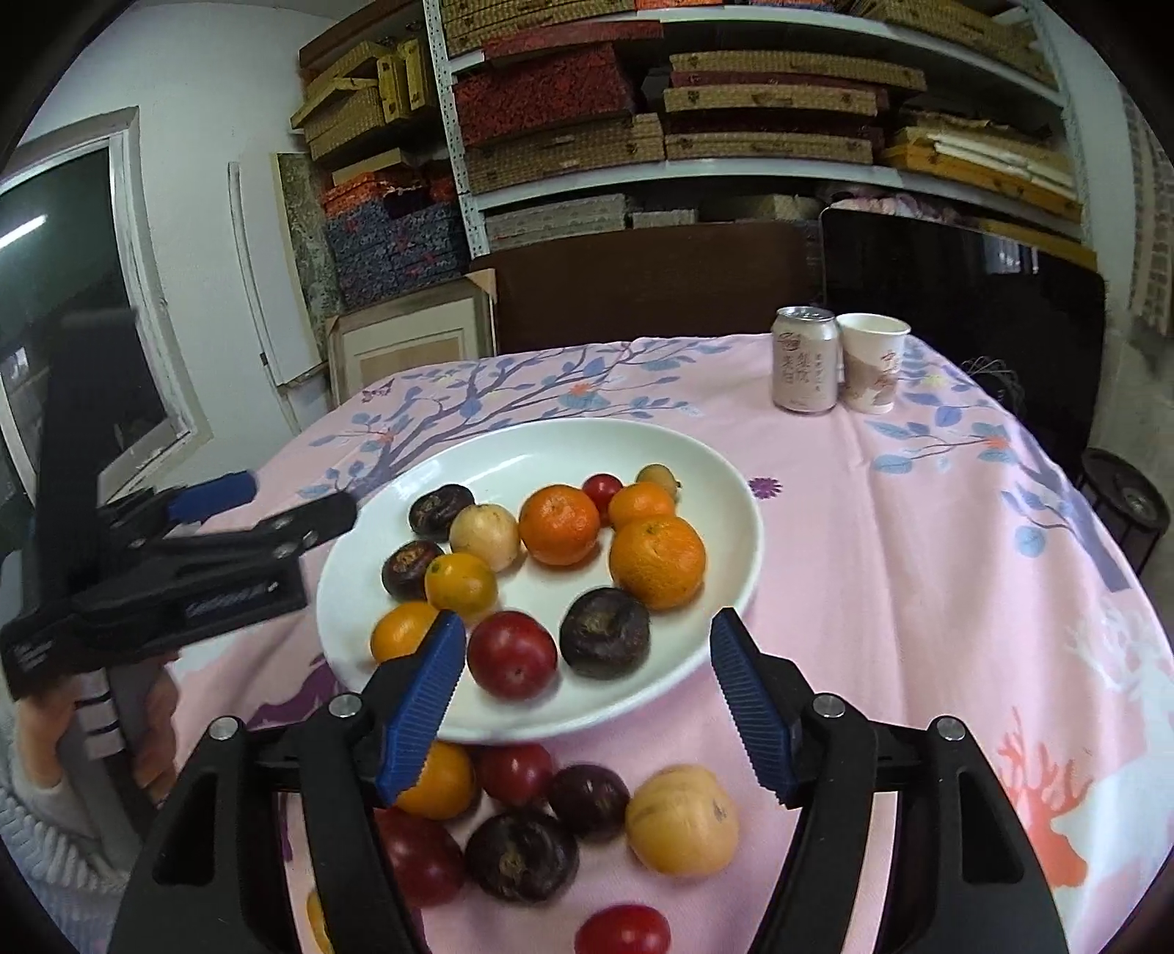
(1) If the paper cup is going to bump into the red tomato seen at x=515, y=776 by moving sideways, it has to move which way in the picture, right or left?
Solution: left
(2) If a visual-servo error is the red tomato seen at x=515, y=776's pixel position minus the paper cup's, does the x part of that error point right or left?
Solution: left
(3) Suppose scene points in front of the lens get negative z values. Which object's z is the maximum of the two, the red tomato seen at x=515, y=776 or the paper cup?
Solution: the red tomato
